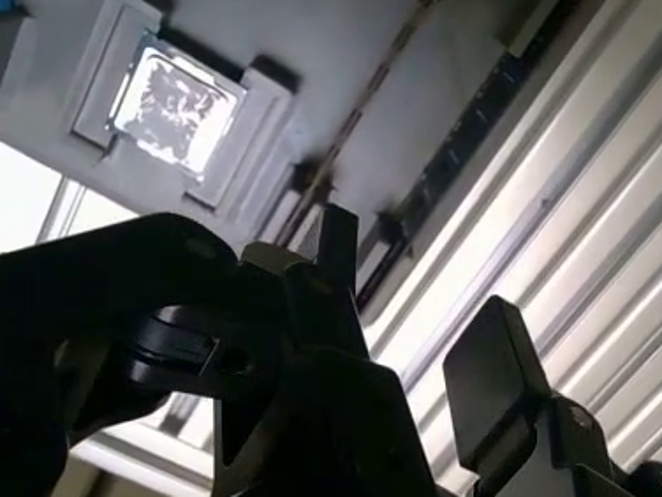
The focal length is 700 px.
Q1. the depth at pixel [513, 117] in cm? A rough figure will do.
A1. Roughly 24 cm

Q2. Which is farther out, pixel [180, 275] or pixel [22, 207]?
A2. Pixel [22, 207]

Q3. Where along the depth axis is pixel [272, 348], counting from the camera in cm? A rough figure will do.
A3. Roughly 10 cm

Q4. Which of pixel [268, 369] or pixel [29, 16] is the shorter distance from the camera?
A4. Pixel [268, 369]

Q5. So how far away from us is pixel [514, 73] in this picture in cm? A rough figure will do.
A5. Roughly 23 cm

